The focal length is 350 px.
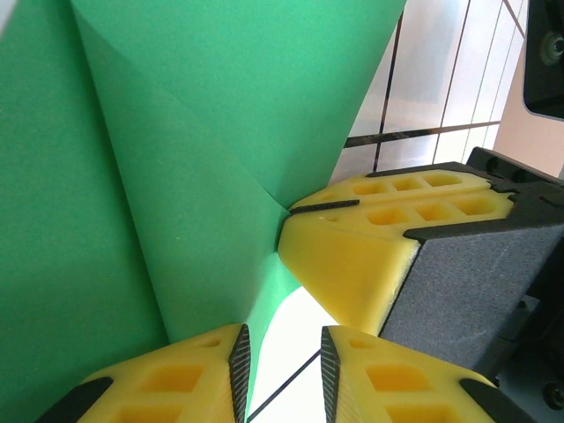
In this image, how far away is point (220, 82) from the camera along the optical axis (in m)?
0.077

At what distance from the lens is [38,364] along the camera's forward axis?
0.204ft

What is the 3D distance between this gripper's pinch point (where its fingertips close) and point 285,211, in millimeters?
37

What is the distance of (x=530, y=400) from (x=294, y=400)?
0.095 meters

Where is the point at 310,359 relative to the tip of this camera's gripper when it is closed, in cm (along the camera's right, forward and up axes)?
(1.3, 6.8, -3.4)

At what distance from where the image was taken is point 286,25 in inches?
3.46

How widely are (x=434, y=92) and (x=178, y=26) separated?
6.89 inches

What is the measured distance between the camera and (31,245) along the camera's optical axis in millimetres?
56

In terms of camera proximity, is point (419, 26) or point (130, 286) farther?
point (419, 26)

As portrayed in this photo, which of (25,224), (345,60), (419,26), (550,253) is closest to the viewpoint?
(25,224)

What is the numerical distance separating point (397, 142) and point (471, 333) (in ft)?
0.347

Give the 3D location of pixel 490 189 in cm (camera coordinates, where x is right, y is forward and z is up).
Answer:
(6.4, 10.5, 0.7)

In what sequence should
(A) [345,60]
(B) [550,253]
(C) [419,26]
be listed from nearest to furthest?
1. (B) [550,253]
2. (A) [345,60]
3. (C) [419,26]

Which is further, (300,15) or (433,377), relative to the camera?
(300,15)

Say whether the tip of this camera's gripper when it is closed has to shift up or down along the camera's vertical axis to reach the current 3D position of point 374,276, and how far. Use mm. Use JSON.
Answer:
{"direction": "up", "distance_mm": 19}

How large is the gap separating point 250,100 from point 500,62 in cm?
36.3

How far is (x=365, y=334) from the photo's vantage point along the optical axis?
3.24 inches

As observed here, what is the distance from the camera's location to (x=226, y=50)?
0.248 feet

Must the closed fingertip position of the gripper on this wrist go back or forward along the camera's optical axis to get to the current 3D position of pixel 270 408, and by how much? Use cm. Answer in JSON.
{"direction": "forward", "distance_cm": 4.9}

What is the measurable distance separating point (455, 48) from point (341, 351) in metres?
0.207

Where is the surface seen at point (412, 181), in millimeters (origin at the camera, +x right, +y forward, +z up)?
(44, 116, 11)

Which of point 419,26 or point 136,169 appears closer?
point 136,169

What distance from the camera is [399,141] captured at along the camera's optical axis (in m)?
0.175

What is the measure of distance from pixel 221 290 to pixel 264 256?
18 millimetres

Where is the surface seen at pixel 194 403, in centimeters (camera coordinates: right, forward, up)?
(-1.4, 5.7, -3.1)

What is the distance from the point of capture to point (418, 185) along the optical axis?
0.112 meters

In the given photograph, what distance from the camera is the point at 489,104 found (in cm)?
35.3
